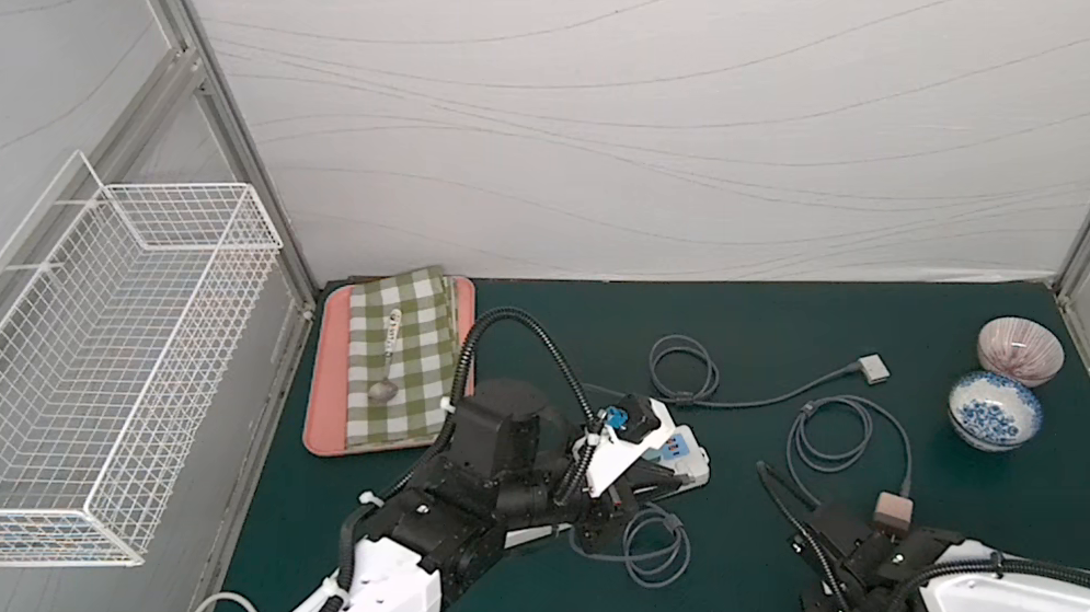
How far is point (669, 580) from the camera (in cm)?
89.4
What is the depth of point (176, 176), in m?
0.942
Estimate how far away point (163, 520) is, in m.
0.628
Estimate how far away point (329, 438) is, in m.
1.051
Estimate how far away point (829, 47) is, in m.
0.964
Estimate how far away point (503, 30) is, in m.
0.943
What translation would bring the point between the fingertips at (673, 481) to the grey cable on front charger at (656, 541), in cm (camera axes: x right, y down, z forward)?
-1.6, 10.2, 19.9
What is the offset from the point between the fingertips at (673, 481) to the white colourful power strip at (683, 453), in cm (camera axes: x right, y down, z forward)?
1.7, 0.5, 25.9
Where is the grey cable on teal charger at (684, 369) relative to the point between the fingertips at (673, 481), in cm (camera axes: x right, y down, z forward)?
2.2, -10.1, 36.1
